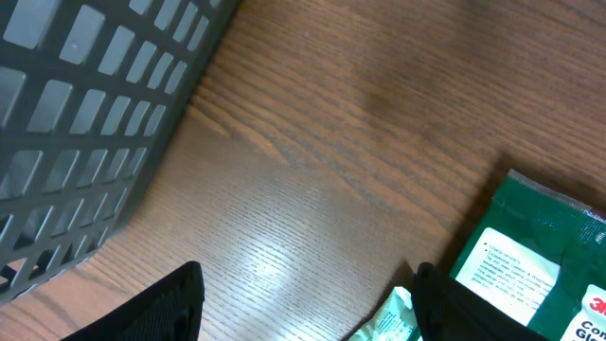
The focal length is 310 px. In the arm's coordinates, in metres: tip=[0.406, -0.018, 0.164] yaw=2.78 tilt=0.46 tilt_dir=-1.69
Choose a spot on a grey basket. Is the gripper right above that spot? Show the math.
Grey basket: at (104, 58)
Going straight down, the gripper lands at: (327, 208)
Gap right in the picture ≈ -0.109 m
Gap up in the picture ≈ 0.090 m
Picture right, in the arm's axes = (cos(yaw), sin(yaw)) = (cos(2.78), sin(2.78)) = (-0.935, 0.354)
Picture up, in the arm's axes = (-sin(yaw), cos(yaw)) = (-0.354, -0.935)
Move = gap right · picture right + gap up · picture up = -0.109 · (-0.935, 0.354) + 0.090 · (-0.354, -0.935) = (0.070, -0.123) m
New position = tip + move = (0.406, -0.018) + (0.070, -0.123) = (0.476, -0.141) m
Length of the move = √(0.070² + (-0.123)²) = 0.142 m
Lined up (within 0.02 m)? 0.142 ≥ 0.02, so no
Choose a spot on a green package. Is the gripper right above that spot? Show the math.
Green package: at (531, 263)
Going straight down, the gripper lands at: (327, 208)
Gap right in the picture ≈ 0.141 m
Gap up in the picture ≈ -0.029 m
Picture right, in the arm's axes = (cos(yaw), sin(yaw)) = (cos(2.78), sin(2.78)) = (-0.935, 0.354)
Picture up, in the arm's axes = (-sin(yaw), cos(yaw)) = (-0.354, -0.935)
Move = gap right · picture right + gap up · picture up = 0.141 · (-0.935, 0.354) + (-0.029) · (-0.354, -0.935) = (-0.122, 0.077) m
New position = tip + move = (0.406, -0.018) + (-0.122, 0.077) = (0.284, 0.059) m
Length of the move = √((-0.122)² + 0.077²) = 0.144 m
Lined up (within 0.02 m)? 0.144 ≥ 0.02, so no
